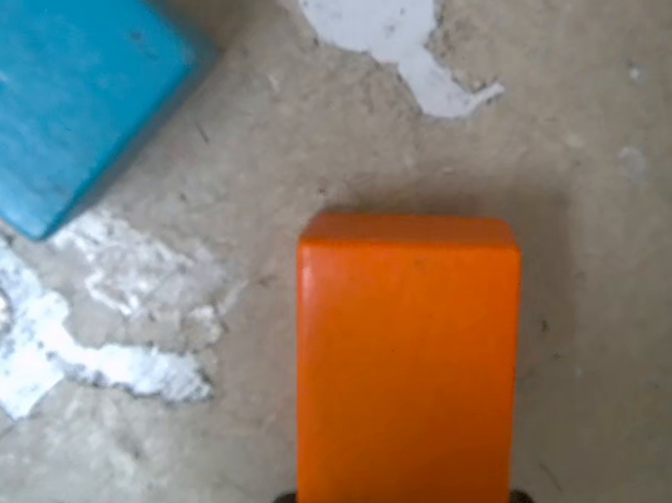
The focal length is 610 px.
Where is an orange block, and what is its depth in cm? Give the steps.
Pixel: (409, 285)
Opposite edges: (298, 469), (508, 472)
Size in pixels = √((508 - 298)² + (472 - 469)²) = 210 px
Actual size ≈ 2.7 cm
Depth = focal length × actual size / size in pixels = 610 × 2.7 / 210 = 7.8 cm
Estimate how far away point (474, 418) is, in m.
0.079
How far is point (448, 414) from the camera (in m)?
0.079
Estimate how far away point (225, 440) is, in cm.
9.5
